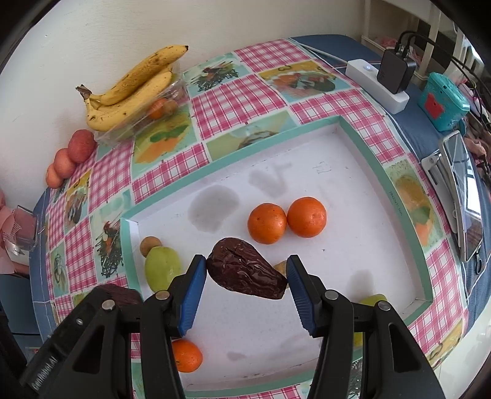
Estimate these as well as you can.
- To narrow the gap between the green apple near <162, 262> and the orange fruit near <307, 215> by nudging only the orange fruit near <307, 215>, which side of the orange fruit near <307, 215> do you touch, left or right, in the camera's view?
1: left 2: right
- 2
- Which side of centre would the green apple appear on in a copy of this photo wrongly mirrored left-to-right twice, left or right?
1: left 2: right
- 1
